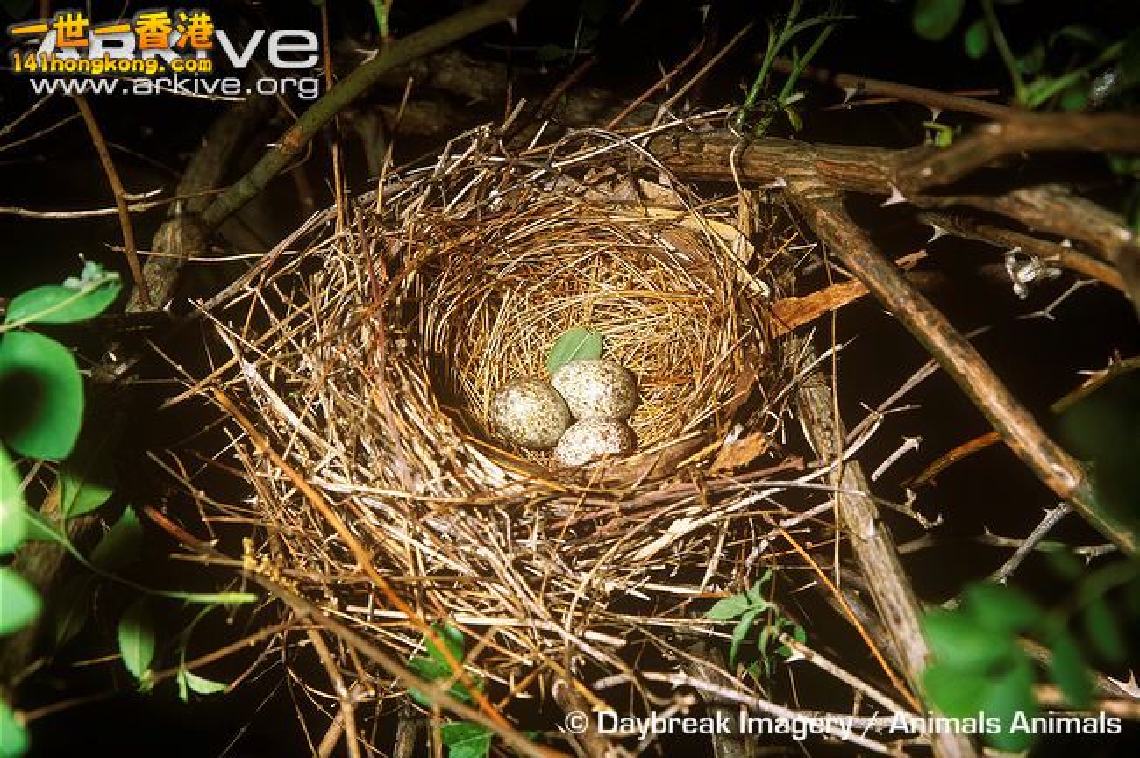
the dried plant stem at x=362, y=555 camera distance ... 19 centimeters
